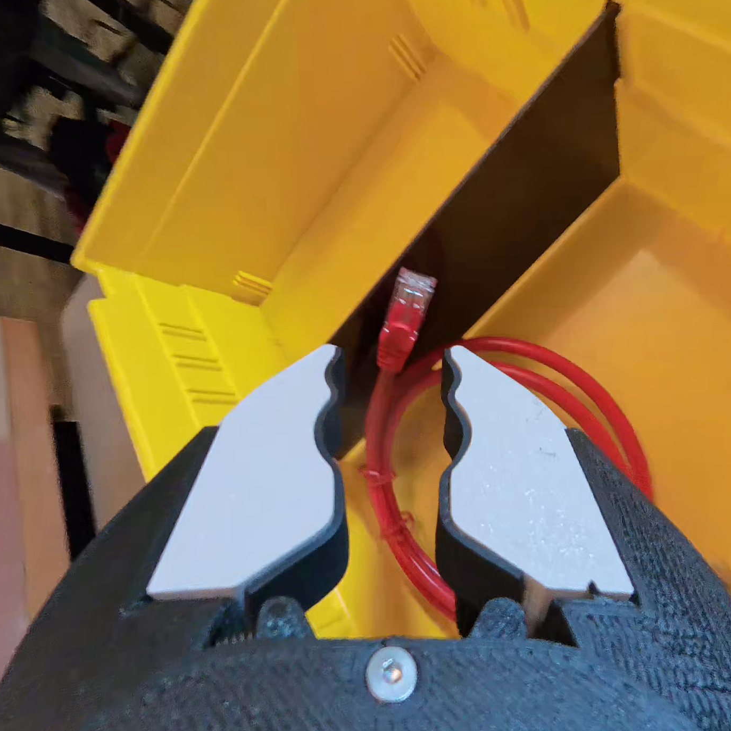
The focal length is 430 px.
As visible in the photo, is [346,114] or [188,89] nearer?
[188,89]

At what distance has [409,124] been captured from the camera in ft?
0.781

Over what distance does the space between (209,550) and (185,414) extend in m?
0.137

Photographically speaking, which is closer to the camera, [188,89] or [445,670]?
[445,670]

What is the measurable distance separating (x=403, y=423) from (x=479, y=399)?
0.393 ft

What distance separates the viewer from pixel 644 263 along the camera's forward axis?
159 mm

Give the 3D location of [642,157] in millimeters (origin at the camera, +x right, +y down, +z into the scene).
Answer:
(97, -72, 146)

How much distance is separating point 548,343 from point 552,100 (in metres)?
0.091

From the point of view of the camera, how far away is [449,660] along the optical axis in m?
0.049

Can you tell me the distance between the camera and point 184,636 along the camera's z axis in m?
0.057

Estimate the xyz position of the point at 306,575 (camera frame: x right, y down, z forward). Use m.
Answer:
(-0.009, 0.034, 0.069)

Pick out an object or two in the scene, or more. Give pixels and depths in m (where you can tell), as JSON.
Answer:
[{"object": "yellow bin", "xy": [713, 257], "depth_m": 0.146}, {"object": "black divider", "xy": [520, 213], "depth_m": 0.146}, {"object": "coiled red ethernet cord", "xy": [381, 467]}]

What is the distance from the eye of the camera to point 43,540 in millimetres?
373

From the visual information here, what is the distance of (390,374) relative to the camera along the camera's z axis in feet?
0.545

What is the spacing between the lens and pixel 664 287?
15.4cm

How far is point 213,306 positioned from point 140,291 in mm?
41

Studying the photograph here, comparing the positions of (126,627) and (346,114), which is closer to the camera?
(126,627)

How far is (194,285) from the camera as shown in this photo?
0.880 ft
